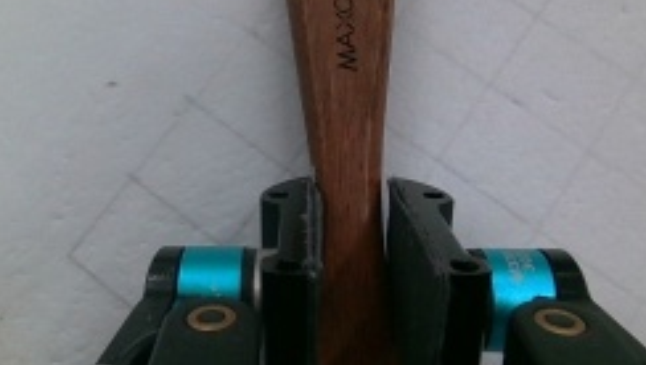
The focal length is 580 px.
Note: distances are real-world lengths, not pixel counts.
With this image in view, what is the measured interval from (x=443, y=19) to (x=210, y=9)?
1.97 inches

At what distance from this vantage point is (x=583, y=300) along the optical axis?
2.97 inches

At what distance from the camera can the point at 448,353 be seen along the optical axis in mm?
73

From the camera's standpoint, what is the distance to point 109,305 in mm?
108

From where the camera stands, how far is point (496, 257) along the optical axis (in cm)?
7.8

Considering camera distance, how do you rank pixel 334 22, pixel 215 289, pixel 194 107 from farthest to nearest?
pixel 194 107, pixel 334 22, pixel 215 289

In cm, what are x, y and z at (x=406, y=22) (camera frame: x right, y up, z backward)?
(1.8, 3.4, -12.5)

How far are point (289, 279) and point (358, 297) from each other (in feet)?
0.063

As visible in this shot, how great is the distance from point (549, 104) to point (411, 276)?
0.060 meters

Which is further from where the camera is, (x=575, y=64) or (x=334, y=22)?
(x=575, y=64)

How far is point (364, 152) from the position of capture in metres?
0.093

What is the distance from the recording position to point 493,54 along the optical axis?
12.4 cm

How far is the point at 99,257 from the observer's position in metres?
0.110

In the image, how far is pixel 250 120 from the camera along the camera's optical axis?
0.118 m

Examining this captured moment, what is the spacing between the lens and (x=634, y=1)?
0.128 m

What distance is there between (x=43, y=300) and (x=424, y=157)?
3.15 inches

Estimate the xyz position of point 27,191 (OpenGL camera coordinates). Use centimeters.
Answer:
(-5.9, -0.2, -11.3)

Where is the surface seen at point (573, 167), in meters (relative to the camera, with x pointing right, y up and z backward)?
(0.050, 0.003, -0.118)

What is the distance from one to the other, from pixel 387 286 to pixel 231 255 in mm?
26

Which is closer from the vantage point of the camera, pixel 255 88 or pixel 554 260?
pixel 554 260

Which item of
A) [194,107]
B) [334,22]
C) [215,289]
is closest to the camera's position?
[215,289]

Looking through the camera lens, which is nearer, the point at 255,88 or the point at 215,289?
the point at 215,289

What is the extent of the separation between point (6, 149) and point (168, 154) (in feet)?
0.109
